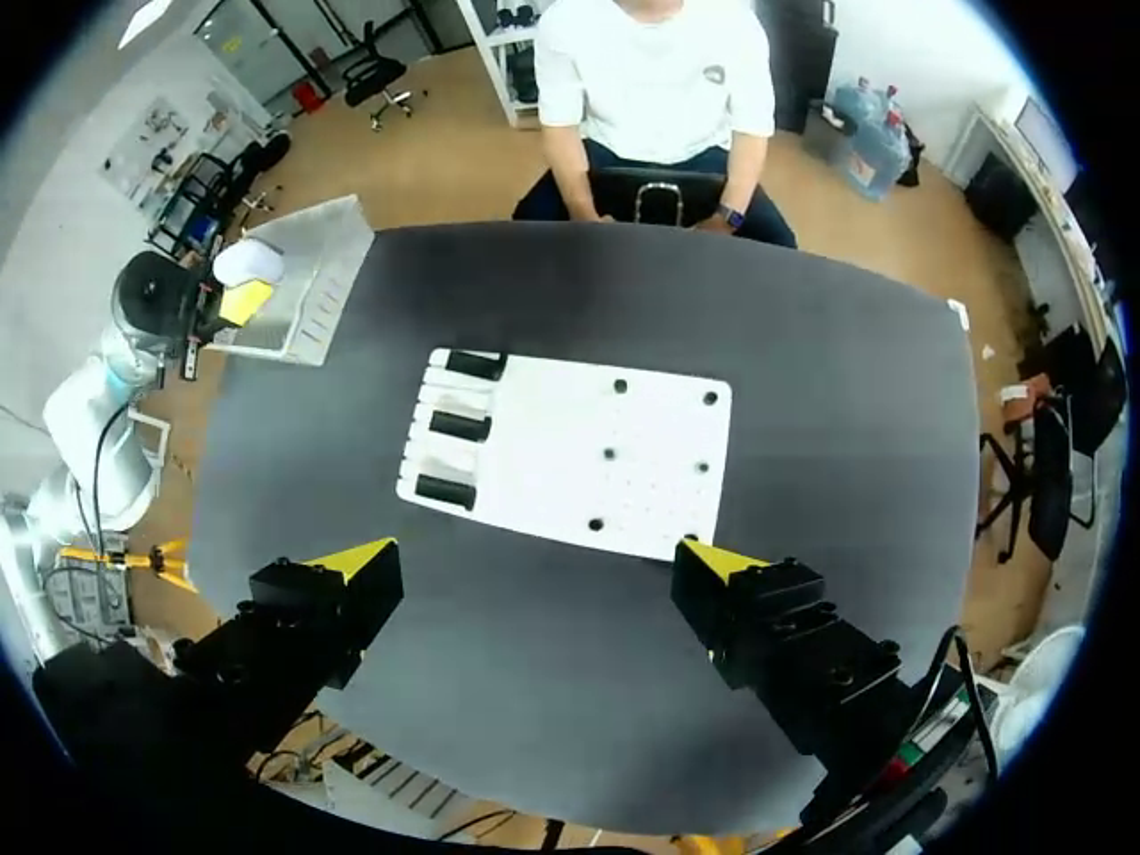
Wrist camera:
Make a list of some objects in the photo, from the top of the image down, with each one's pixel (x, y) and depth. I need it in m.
- black office chair: [631, 195], 0.691 m
- white perforated board: [624, 460], 0.315 m

